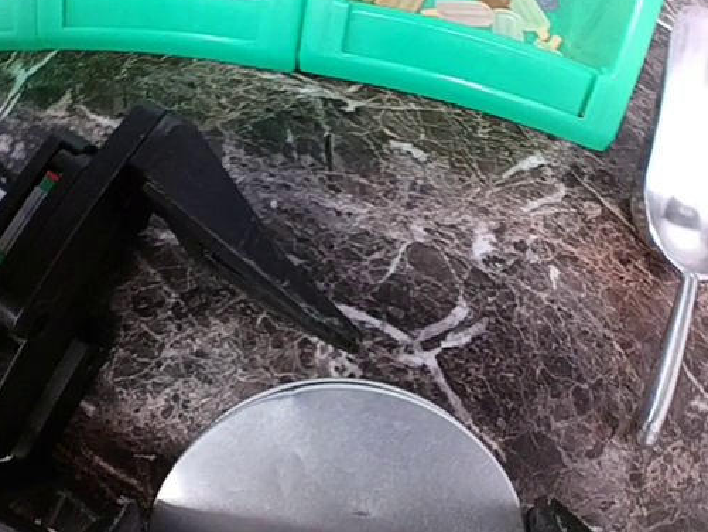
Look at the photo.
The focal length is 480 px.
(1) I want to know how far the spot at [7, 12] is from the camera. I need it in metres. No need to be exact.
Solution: Roughly 0.16 m from the viewpoint.
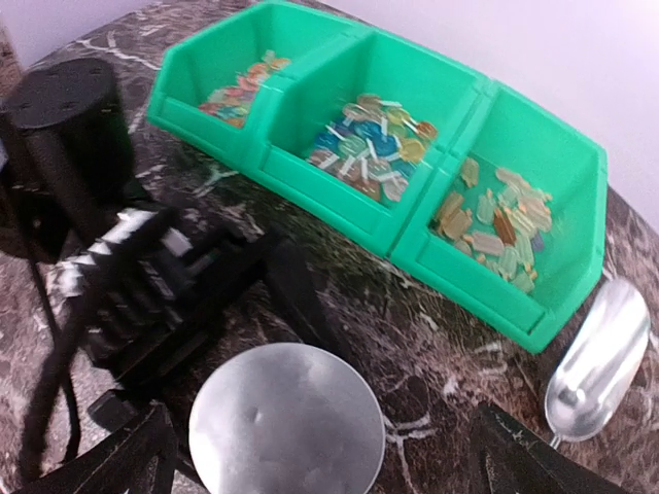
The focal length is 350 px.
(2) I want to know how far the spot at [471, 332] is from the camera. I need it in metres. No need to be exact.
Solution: Roughly 0.23 m from the viewpoint.
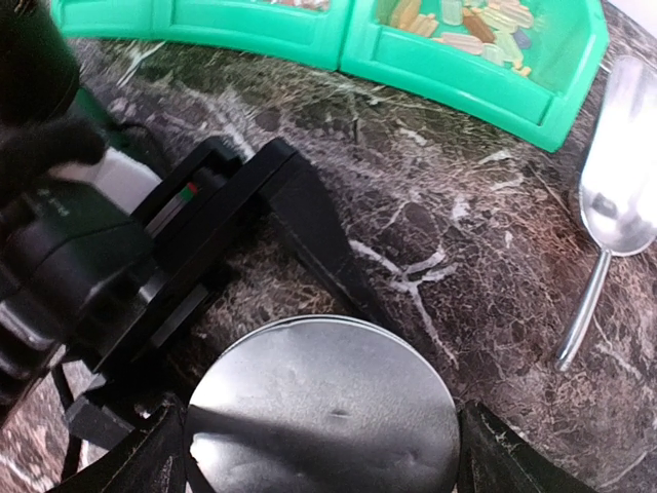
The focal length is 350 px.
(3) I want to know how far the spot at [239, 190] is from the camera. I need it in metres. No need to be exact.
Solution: Roughly 0.10 m from the viewpoint.
